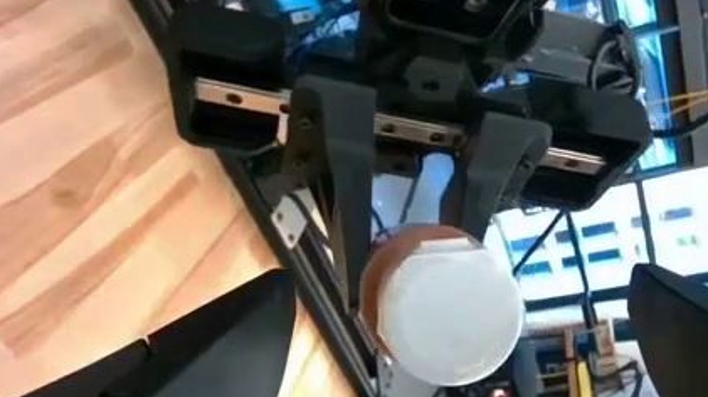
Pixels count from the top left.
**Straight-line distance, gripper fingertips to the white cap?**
My estimate: 1.0cm.

